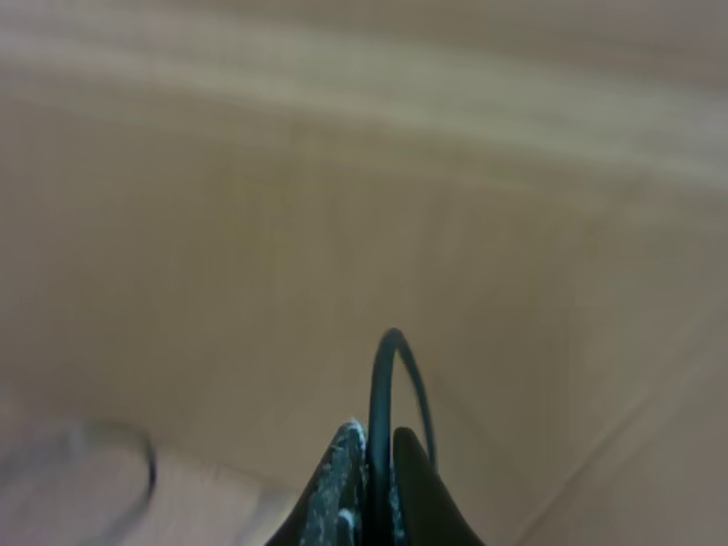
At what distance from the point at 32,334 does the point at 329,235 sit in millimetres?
338

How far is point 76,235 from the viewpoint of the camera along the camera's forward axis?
303mm

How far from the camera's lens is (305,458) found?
408 mm

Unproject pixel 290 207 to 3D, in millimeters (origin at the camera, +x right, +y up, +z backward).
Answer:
(-34, 31, -233)

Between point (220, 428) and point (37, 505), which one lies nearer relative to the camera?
point (220, 428)

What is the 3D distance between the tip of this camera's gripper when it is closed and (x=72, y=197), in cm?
25.9

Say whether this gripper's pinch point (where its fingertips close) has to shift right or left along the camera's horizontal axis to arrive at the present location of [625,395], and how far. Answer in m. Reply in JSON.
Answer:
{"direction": "right", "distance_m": 0.130}

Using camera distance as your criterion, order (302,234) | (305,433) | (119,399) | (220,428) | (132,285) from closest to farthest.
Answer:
1. (302,234)
2. (132,285)
3. (305,433)
4. (220,428)
5. (119,399)

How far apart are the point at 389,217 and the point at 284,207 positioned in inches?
2.01

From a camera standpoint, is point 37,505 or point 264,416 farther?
point 37,505

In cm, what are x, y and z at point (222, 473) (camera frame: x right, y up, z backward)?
(-13.7, -19.5, -48.3)

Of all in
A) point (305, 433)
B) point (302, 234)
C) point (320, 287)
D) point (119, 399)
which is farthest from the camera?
point (119, 399)

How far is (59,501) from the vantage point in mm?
474

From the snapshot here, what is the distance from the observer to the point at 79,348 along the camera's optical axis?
0.414 m

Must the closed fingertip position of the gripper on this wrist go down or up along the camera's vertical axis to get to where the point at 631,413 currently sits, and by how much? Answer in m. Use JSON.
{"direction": "down", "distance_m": 0.040}

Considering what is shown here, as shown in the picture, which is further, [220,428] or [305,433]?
[220,428]

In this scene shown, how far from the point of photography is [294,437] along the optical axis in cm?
38.7

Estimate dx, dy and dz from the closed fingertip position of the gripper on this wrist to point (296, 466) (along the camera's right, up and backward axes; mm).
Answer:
(-62, -132, -330)

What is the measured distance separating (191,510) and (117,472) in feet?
0.291

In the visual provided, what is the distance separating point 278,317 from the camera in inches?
11.48

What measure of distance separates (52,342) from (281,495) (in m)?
0.243

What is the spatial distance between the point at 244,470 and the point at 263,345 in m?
0.222

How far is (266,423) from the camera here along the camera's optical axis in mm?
387

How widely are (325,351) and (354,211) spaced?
10.7 cm

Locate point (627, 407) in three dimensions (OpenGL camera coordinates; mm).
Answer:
(138, -70, -250)

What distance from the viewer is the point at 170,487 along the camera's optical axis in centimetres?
47.6

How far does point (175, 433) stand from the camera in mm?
469
